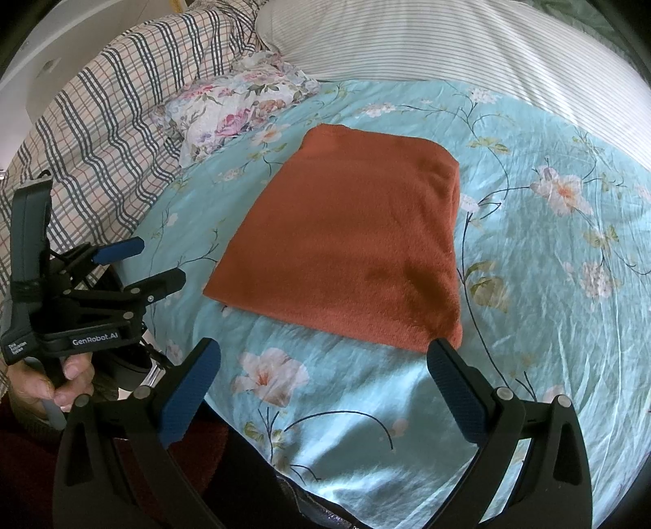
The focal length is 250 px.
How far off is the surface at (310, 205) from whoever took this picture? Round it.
0.26 m from the camera.
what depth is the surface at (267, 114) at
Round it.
About 0.55 m from the camera.
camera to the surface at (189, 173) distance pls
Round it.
Depth: 0.51 m.
